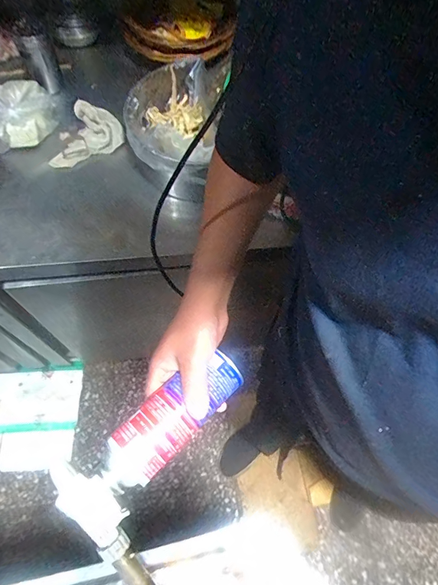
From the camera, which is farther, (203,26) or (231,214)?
(203,26)

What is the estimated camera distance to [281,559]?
46.11 inches

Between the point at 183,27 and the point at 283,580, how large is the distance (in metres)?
1.585

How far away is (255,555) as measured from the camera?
46.20 inches

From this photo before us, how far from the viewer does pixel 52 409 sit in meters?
1.353

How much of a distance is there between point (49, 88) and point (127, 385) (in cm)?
95.6

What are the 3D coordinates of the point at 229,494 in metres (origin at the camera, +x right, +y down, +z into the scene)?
(0.034, 0.656, 1.255)

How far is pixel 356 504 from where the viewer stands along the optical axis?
1.252 metres

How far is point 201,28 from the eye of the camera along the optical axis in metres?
1.047

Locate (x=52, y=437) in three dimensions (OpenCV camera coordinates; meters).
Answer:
(-0.570, 0.497, 1.328)

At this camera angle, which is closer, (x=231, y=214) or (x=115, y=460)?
(x=115, y=460)

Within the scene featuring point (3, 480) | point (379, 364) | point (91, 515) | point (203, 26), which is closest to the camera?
point (379, 364)

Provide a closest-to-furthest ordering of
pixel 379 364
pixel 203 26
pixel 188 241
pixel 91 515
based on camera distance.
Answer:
pixel 379 364 → pixel 91 515 → pixel 188 241 → pixel 203 26

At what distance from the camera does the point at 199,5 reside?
39.92 inches

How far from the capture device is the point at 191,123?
0.849 m

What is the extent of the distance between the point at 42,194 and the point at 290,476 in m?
1.109

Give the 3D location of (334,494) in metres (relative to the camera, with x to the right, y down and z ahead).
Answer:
(0.377, 0.658, 1.264)

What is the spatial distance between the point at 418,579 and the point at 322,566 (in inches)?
11.33

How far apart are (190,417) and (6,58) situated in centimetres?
108.8

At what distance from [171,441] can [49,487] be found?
107.3 cm

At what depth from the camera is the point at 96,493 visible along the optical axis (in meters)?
0.409

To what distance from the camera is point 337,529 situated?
4.012ft

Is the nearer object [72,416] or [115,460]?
[115,460]
